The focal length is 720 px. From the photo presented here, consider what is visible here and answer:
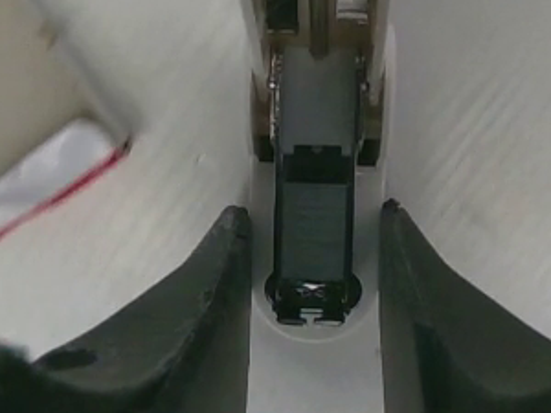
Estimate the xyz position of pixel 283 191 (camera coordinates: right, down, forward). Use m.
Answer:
(0.002, -0.003, 0.131)

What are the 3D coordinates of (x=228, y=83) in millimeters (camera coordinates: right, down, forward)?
(-10, -26, 149)

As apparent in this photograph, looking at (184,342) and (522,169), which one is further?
(522,169)

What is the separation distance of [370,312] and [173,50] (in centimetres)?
7.1

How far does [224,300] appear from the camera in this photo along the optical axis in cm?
10.0

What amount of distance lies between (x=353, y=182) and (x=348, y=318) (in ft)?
0.092

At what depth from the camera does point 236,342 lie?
9.7 cm

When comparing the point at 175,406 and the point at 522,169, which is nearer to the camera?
the point at 175,406

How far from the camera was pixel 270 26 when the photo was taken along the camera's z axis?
11.5 centimetres

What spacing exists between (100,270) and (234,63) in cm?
5.5

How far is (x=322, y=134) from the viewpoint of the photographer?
128 mm

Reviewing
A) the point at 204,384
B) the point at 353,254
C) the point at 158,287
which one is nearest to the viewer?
the point at 204,384

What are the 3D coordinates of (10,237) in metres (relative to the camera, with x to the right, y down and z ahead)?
(-0.058, 0.006, 0.162)

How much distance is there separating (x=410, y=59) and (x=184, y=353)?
0.089 meters

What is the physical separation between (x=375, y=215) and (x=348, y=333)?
0.037 m

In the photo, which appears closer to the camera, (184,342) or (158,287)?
(184,342)

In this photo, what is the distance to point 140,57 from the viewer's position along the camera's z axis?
0.149 m

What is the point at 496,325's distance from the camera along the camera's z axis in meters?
0.086

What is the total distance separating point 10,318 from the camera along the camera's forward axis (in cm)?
16.7

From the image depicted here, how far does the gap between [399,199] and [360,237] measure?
0.021 metres

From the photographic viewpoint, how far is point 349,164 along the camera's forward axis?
0.425 ft

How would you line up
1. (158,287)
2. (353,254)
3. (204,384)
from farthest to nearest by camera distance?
(353,254), (158,287), (204,384)

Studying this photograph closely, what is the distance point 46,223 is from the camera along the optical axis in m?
0.160
